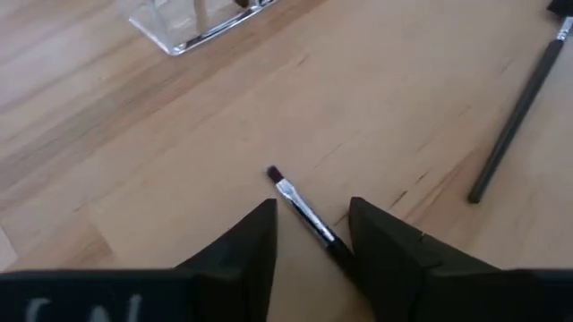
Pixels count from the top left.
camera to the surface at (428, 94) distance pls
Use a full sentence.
Measured from the camera, the surface at (428, 94) is 126 mm away.

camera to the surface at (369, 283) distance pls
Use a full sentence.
Measured from the camera, the surface at (369, 283) is 88 mm away.

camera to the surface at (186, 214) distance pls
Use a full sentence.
Measured from the camera, the surface at (186, 214) is 106 mm away.

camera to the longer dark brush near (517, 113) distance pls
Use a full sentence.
Measured from the camera, the longer dark brush near (517, 113) is 119 mm away.

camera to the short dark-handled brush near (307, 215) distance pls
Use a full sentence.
Measured from the camera, the short dark-handled brush near (307, 215) is 104 mm away.

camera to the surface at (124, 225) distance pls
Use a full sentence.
Measured from the camera, the surface at (124, 225) is 104 mm away.

